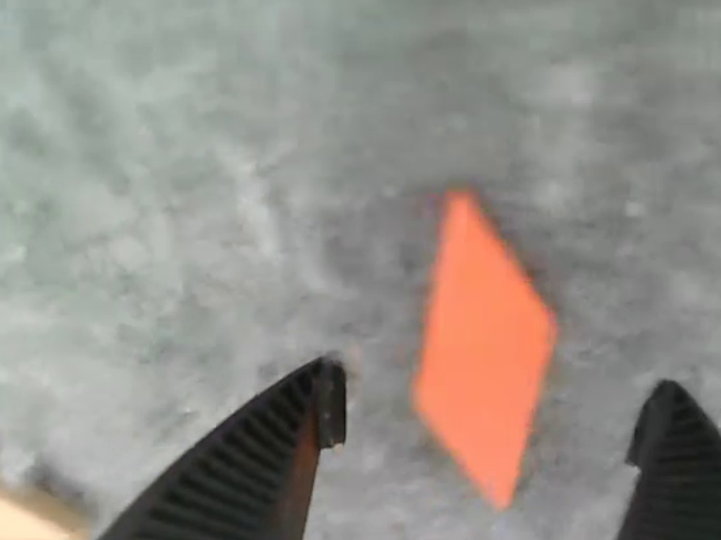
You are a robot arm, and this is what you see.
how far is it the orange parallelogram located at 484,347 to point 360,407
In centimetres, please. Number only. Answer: 3.5
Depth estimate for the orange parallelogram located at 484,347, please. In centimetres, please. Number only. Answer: 13.6
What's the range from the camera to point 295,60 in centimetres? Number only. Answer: 11.8
